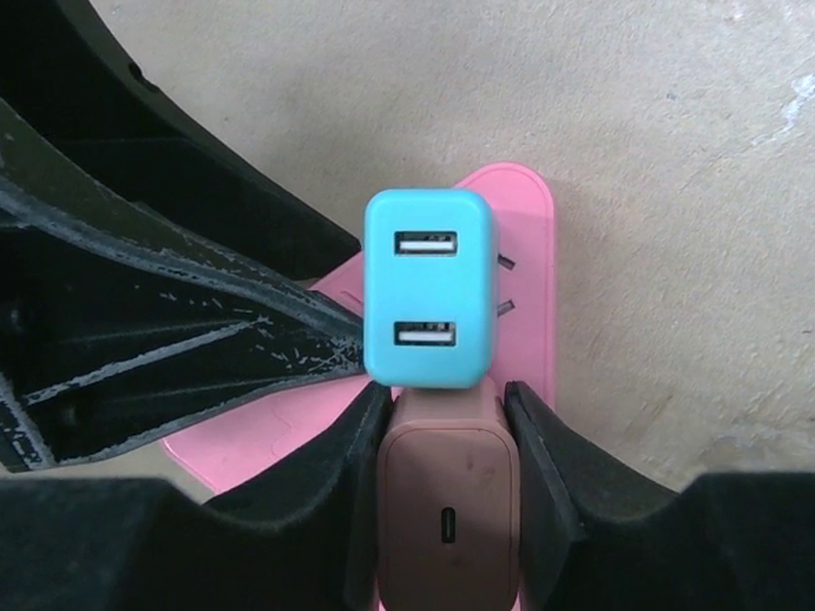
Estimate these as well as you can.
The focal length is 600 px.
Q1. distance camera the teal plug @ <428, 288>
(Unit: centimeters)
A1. Approximately 11.9 centimeters

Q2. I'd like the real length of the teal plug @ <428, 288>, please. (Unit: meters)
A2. Approximately 0.039 meters

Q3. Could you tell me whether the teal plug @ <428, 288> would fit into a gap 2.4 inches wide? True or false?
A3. True

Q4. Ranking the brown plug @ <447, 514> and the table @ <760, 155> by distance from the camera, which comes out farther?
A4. The table

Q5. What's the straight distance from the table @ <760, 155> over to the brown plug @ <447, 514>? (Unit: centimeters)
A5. Approximately 13.4 centimeters

